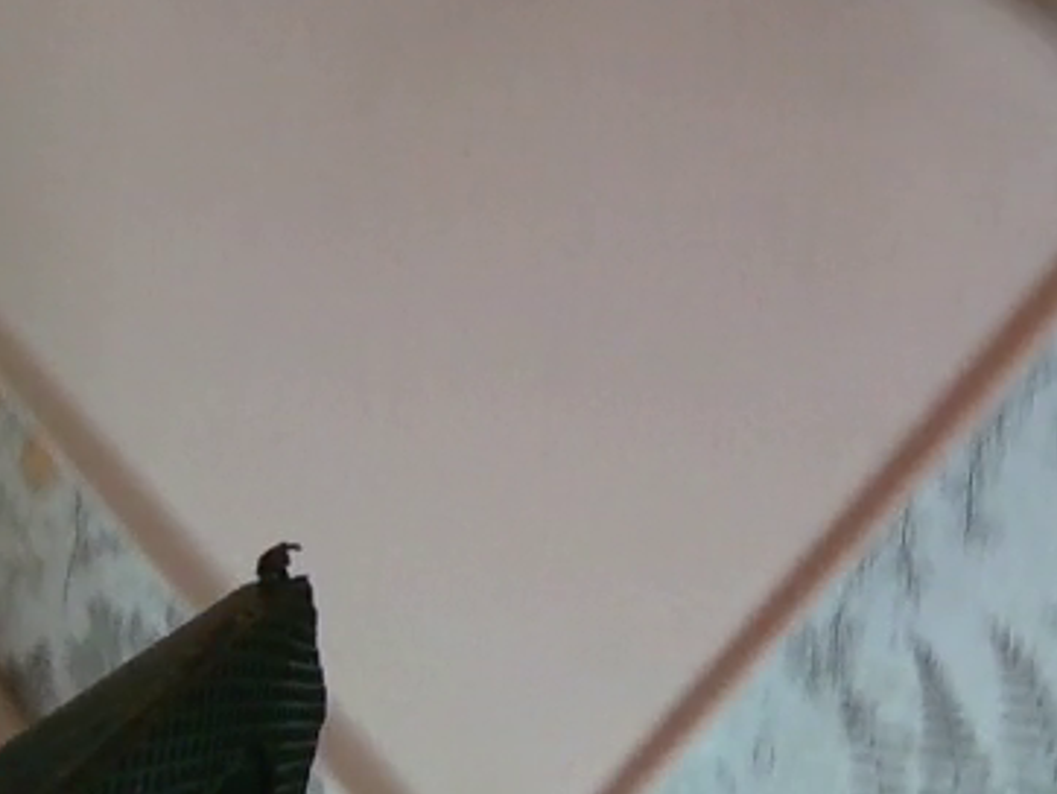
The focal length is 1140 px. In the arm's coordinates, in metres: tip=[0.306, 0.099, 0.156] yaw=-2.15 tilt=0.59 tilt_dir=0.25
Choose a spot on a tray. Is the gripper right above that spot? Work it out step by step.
Tray: at (480, 124)
Spot straight below the gripper: (1031, 352)
Offset right in the picture: about -0.129 m
Offset up in the picture: about 0.049 m
Picture right, in the arm's axes = (cos(yaw), sin(yaw)) = (cos(-2.15), sin(-2.15)) = (-0.547, -0.837)
Picture up, in the arm's axes = (-sin(yaw), cos(yaw)) = (0.837, -0.547)
Move = offset right * picture right + offset up * picture up = -0.129 * (-0.547, -0.837) + 0.049 * (0.837, -0.547) = (0.112, 0.081) m
Target = tip + move = (0.306, 0.099) + (0.112, 0.081) = (0.418, 0.180) m
Distance to move = sqrt(0.112^2 + 0.081^2) = 0.138 m
Lined up (within 0.02 m)? 0.138 >= 0.02, so no
